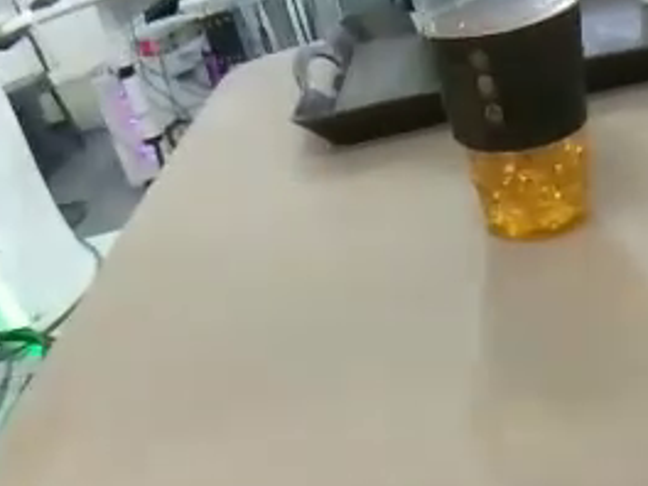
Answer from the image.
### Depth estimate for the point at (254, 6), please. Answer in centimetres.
252.3 centimetres.

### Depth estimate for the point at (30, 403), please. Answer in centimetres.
44.3 centimetres.

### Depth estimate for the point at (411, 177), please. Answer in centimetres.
54.1 centimetres.

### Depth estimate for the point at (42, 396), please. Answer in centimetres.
44.8 centimetres.

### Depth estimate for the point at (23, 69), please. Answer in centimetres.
396.1 centimetres.

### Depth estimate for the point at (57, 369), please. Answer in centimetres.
46.5 centimetres.

